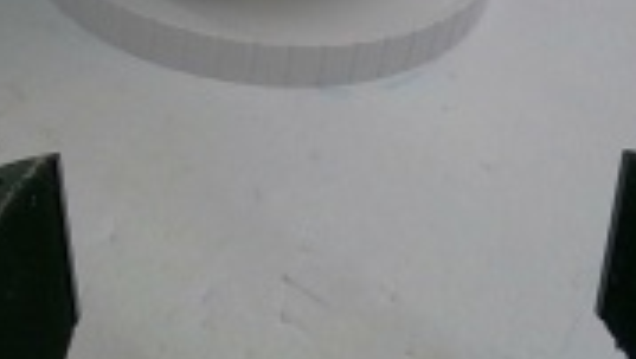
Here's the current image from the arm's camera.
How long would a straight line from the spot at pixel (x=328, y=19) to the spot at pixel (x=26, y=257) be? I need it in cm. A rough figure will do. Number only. 16
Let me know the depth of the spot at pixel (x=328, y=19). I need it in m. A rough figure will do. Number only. 0.24
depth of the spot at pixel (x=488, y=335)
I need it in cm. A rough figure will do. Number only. 18
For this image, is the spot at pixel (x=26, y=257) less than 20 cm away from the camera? yes
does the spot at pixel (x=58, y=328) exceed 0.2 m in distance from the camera no
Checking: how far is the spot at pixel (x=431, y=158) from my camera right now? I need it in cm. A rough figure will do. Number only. 22
